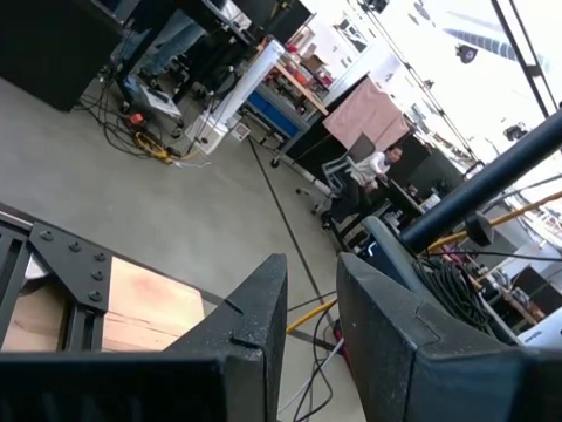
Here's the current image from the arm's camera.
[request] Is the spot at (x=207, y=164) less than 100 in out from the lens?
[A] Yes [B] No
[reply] [B] No
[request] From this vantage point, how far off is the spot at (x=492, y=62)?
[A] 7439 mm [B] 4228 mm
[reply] [B] 4228 mm
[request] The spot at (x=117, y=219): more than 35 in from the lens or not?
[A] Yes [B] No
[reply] [A] Yes
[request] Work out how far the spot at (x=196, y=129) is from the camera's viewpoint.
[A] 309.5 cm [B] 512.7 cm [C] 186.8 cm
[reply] [A] 309.5 cm
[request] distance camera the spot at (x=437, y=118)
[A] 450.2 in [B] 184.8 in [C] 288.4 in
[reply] [B] 184.8 in
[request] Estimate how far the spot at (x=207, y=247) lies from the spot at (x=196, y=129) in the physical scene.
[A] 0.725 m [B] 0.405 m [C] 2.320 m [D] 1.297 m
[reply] [D] 1.297 m
